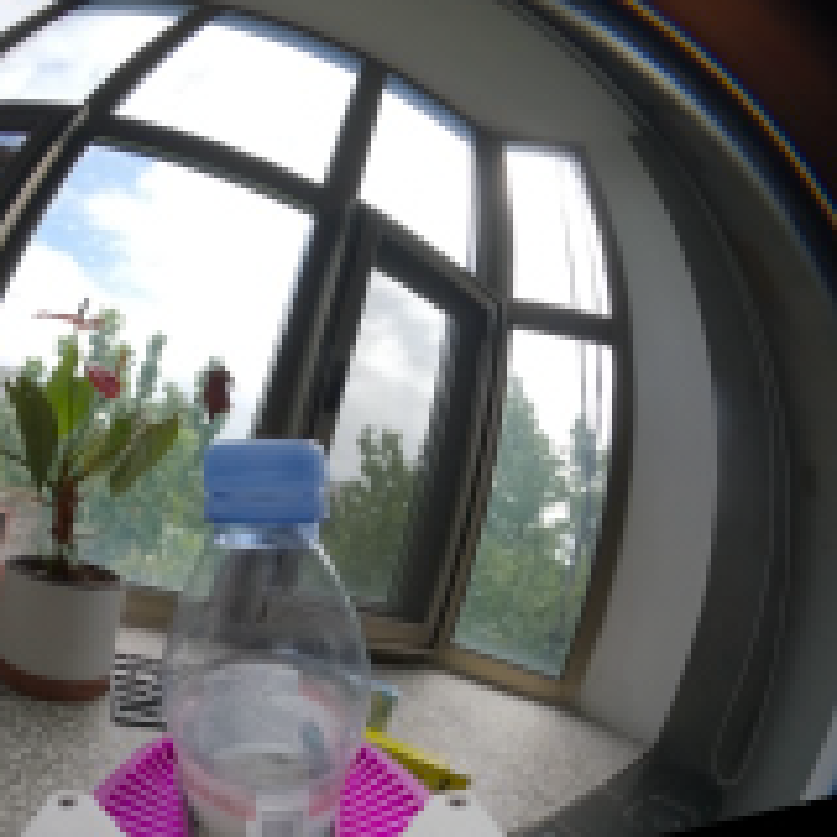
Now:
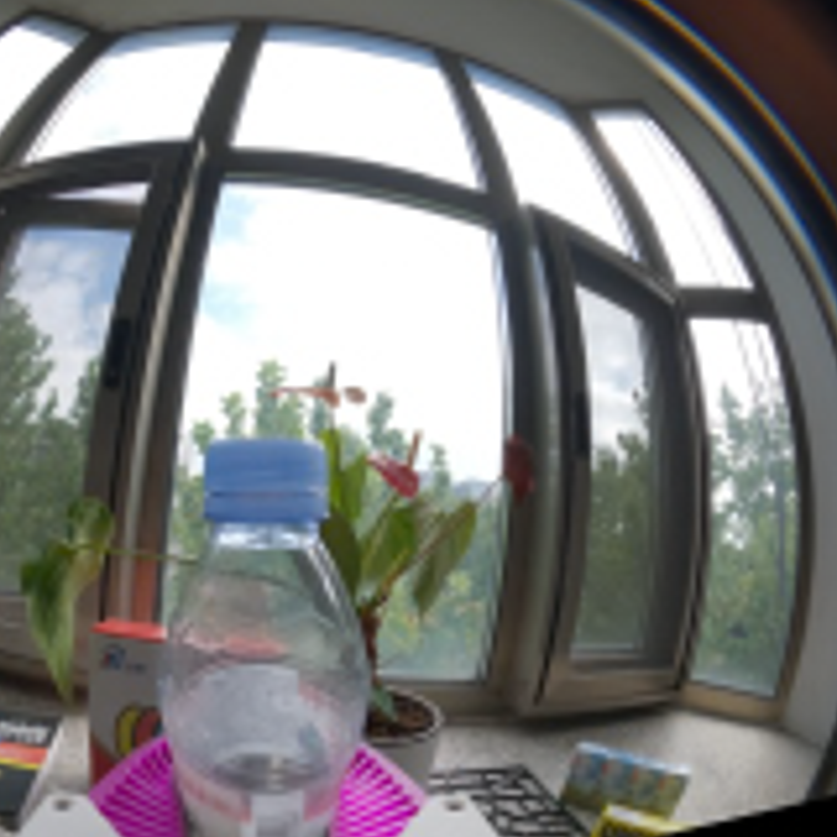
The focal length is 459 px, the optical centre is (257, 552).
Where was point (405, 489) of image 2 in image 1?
[109, 392]
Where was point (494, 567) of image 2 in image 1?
hidden
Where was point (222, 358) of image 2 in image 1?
[32, 290]
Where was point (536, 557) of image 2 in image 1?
hidden
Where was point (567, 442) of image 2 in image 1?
[316, 397]
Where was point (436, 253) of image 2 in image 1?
[249, 228]
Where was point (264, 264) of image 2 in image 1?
[93, 217]
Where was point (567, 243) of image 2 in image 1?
[381, 237]
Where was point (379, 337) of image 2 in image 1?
[168, 290]
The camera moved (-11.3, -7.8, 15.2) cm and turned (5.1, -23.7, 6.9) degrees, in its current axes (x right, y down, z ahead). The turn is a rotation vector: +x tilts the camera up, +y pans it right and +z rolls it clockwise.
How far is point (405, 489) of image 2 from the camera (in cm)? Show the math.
Same point in image 1: (109, 392)
Lens distortion: too large to triangulate
Depth ~ 40.5 cm
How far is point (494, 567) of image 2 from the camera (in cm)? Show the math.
Same point in image 1: hidden, so can't triangulate
Depth ~ 80.0 cm
